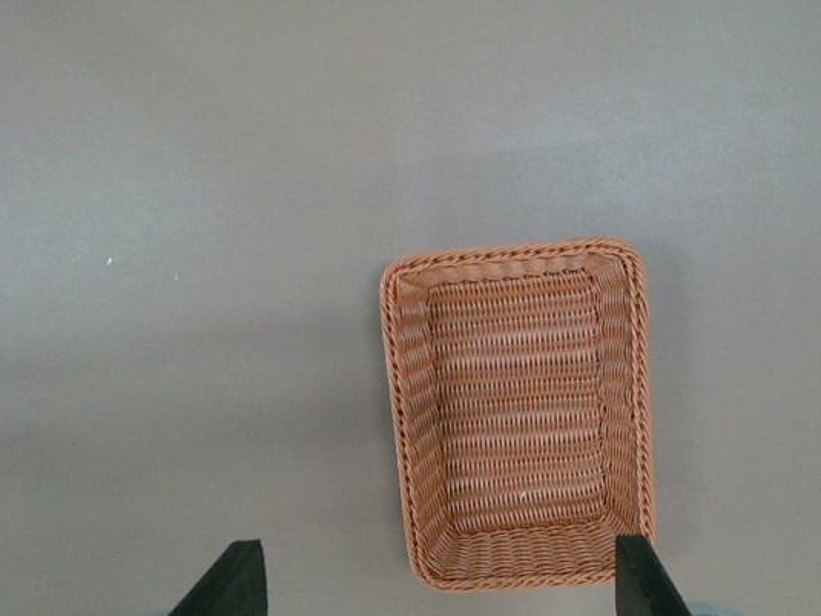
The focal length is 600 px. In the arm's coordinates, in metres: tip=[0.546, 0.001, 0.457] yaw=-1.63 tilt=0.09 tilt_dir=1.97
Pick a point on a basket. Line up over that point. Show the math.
Basket: pixel (516, 344)
Spot straight below the gripper: (500, 322)
Error right in the picture ≈ 0.017 m
Error up in the picture ≈ -0.023 m
Picture right, in the arm's axes = (cos(yaw), sin(yaw)) = (cos(-1.63), sin(-1.63)) = (-0.059, -0.998)
Picture up, in the arm's axes = (-sin(yaw), cos(yaw)) = (0.998, -0.059)
Move = error right × picture right + error up × picture up = 0.017 × (-0.059, -0.998) + (-0.023) × (0.998, -0.059) = (-0.024, -0.016) m
Target = tip + move = (0.546, 0.001) + (-0.024, -0.016) = (0.522, -0.015) m
Length of the move = √((-0.024)² + (-0.016)²) = 0.029 m
Lined up before moving (within 0.02 m)? 0.029 ≥ 0.02, so no
